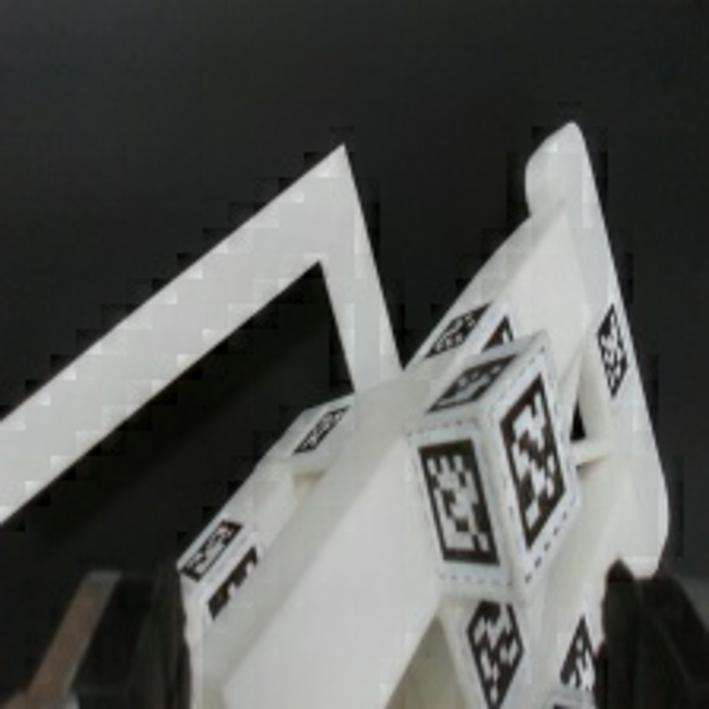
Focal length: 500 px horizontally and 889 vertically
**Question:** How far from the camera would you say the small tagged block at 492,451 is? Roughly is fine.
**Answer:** About 13 centimetres

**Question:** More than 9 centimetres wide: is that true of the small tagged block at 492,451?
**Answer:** Nope

